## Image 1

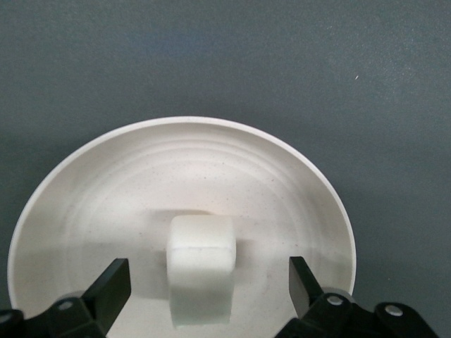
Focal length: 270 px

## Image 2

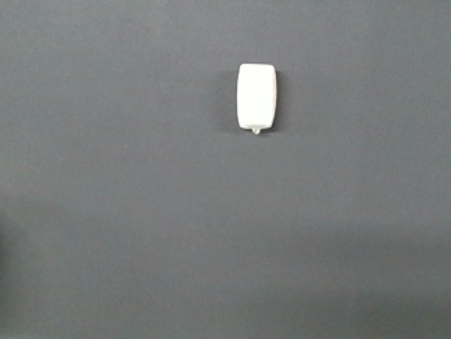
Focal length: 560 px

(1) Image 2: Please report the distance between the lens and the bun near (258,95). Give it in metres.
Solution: 0.544
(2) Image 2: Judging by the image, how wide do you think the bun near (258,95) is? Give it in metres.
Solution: 0.038
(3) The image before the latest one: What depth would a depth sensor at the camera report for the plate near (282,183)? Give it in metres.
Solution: 0.169
